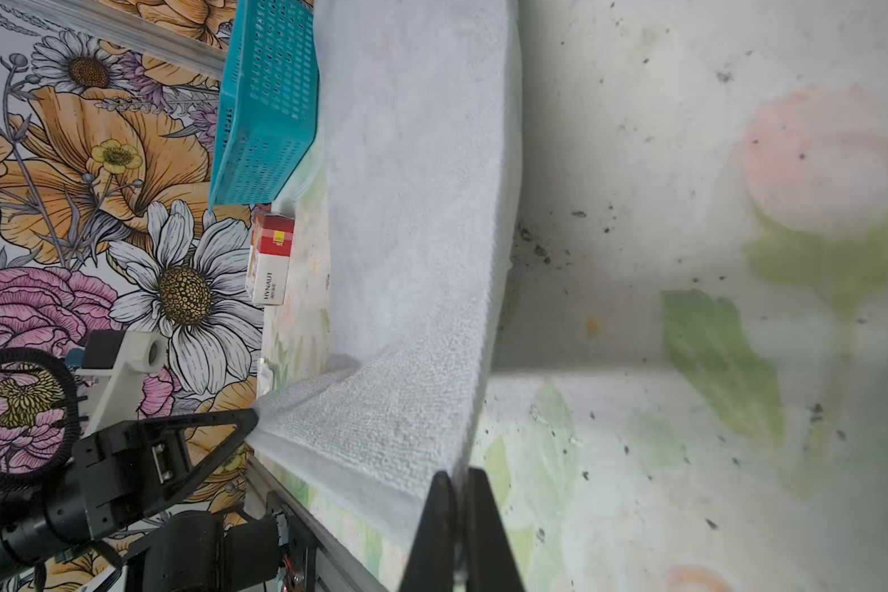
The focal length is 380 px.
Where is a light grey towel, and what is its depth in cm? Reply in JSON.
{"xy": [438, 158], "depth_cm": 22.9}
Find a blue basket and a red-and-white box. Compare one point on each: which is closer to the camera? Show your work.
Blue basket: pixel (265, 132), depth: about 50.1 cm
Red-and-white box: pixel (273, 229), depth: about 58.6 cm
Depths: 50.1 < 58.6
Answer: blue basket
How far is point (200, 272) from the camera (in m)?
0.726
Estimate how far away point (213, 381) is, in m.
0.711
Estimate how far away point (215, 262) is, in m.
0.742
